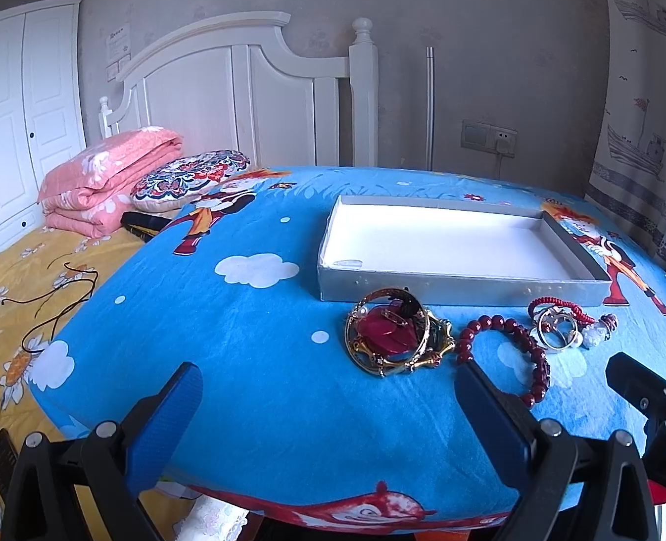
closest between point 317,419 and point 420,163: point 317,419
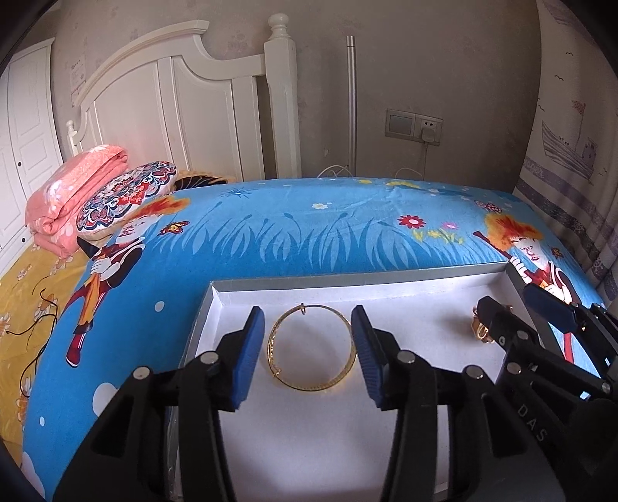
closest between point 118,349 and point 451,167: point 118,349
